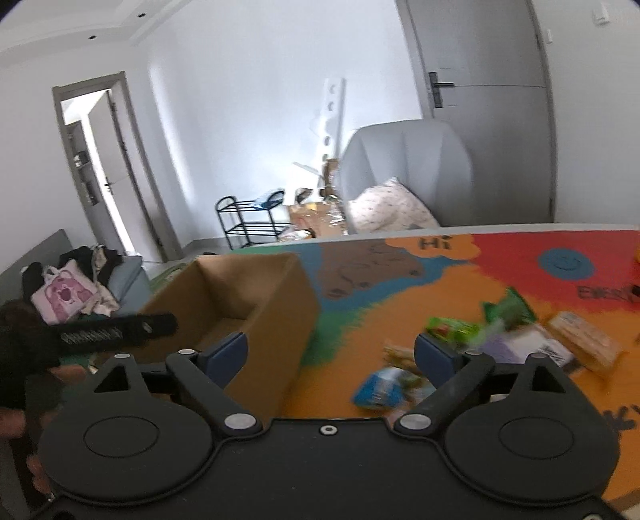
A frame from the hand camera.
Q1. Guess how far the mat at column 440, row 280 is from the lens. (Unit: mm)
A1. 388 mm

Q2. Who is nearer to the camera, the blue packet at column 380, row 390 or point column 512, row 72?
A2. the blue packet at column 380, row 390

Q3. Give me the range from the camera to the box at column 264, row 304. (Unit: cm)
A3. 25 cm

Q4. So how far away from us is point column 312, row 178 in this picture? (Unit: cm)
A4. 186 cm

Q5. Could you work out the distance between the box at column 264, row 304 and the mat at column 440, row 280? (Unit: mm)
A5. 250 mm

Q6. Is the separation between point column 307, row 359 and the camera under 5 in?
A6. no

